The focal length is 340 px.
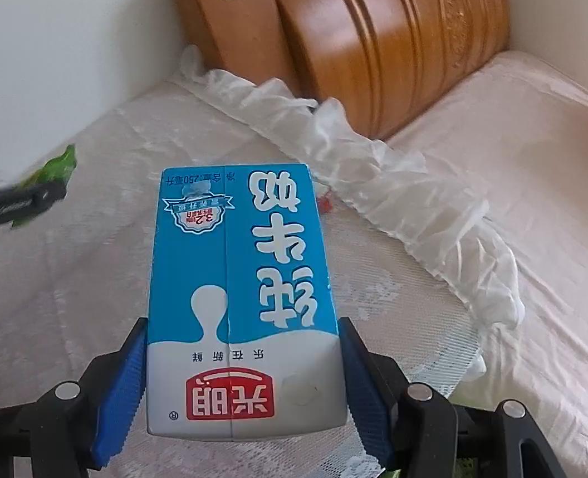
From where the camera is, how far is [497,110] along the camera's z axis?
0.900 metres

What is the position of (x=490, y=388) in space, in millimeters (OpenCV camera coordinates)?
(356, 256, 490)

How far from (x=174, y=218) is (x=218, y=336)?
44mm

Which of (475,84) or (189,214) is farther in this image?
(475,84)

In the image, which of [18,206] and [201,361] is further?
[18,206]

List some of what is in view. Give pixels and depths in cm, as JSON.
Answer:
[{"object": "wooden headboard", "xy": [383, 11], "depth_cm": 60.1}]

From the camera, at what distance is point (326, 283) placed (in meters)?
0.106

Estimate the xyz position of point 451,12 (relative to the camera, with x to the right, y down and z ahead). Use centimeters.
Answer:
(48.3, -63.8, 75.5)

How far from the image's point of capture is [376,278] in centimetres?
27.8

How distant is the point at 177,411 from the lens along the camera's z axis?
82 mm

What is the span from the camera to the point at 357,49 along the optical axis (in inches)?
23.49

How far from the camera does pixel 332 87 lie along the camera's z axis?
598 millimetres

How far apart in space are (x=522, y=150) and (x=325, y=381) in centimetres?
100.0

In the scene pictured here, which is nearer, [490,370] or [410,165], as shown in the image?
[410,165]

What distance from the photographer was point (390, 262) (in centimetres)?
28.5

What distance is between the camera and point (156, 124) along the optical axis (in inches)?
17.51

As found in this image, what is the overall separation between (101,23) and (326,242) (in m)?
0.483

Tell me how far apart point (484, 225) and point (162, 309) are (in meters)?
0.294
